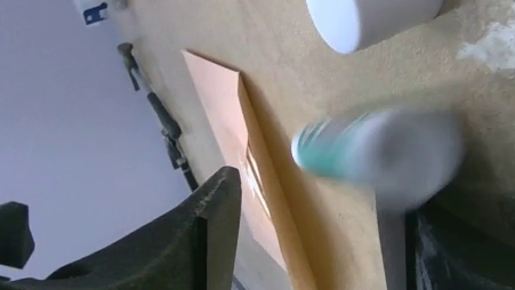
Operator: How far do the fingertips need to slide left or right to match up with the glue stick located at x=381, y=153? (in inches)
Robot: right 0.6 inches
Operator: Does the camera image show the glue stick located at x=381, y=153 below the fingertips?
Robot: no
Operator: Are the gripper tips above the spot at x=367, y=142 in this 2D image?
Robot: no
